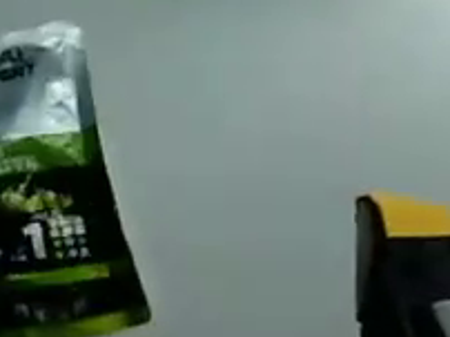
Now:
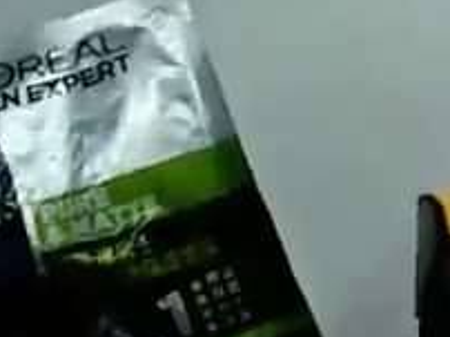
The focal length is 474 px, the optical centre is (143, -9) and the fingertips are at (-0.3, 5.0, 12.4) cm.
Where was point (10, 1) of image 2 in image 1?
out of view
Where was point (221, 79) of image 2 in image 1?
[92, 88]
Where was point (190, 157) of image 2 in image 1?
[63, 135]
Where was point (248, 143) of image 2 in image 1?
[103, 134]
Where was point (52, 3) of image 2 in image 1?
out of view
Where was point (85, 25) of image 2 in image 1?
[9, 41]
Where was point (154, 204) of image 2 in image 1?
[34, 161]
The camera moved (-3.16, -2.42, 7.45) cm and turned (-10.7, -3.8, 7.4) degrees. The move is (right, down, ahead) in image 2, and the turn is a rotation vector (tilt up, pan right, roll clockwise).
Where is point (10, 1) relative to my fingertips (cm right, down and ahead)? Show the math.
In image 1: out of view, so can't triangulate
Estimated depth ≈ 18.6 cm
Right of the camera ≈ -5.4 cm
Down from the camera ≈ 0.4 cm
Offset = (right, down, depth) - fingertips = (-5.4, 0.4, 18.6) - (-0.3, 5.0, 12.4) = (-5.1, -4.6, 6.2) cm
Between the fingers? no
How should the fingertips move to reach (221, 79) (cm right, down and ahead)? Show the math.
In image 1: (92, 88)
Lens distortion: small
Corrected for the turn = (92, 88) rotated by (10.7, 3.8, -7.4) degrees = (131, 2)
Disparity in x = 131 - 221 = -90 px
Pixels from centre = 131 - 143 = -12 px
Depth = (focal length * move right - pixels from centre * move ahead) / disparity = (474 * (-3.16) - (-12) * 7.45) / (-90) = (-1497.84 - (-89.4)) / (-90) = -1408.44 / (-90) = 15.6 cm
Right of the camera = (x - centre x) * depth / focal length = (221 - 143) * 15.6 / 474 = 2.6 cm
Down from the camera = (y - centre y) * depth / focal length = (79 - (-9)) * 15.6 / 474 = 2.9 cm
Offset = (right, down, depth) - fingertips = (2.6, 2.9, 15.6) - (-0.3, 5.0, 12.4) = (2.9, -2.1, 3.2) cm
Between the fingers? no
